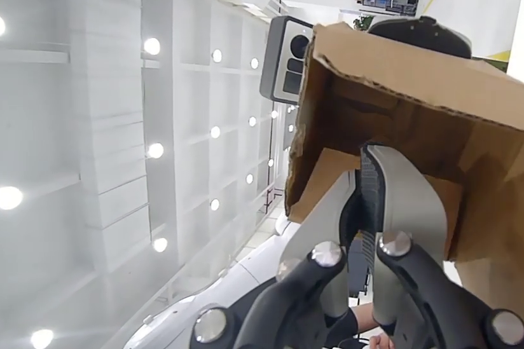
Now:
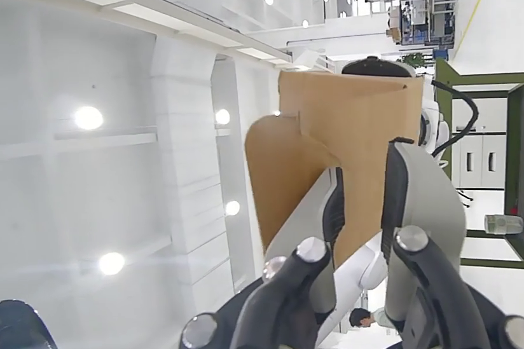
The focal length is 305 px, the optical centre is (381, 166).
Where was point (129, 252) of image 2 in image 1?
[29, 187]
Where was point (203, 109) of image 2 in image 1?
[128, 33]
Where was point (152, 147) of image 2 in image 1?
[62, 69]
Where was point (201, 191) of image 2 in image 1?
[118, 128]
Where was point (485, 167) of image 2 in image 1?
hidden
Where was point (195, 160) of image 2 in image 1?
[114, 92]
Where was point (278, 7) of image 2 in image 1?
out of view
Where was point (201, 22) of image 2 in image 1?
out of view
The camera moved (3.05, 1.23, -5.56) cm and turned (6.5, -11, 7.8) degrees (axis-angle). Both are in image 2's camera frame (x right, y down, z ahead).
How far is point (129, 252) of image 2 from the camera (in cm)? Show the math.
Same point in image 1: (29, 187)
Lens distortion: too large to triangulate
Depth by eye ~ 343.1 cm
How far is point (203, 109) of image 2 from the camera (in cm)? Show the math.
Same point in image 1: (128, 33)
Lens distortion: too large to triangulate
Depth by eye ~ 419.7 cm
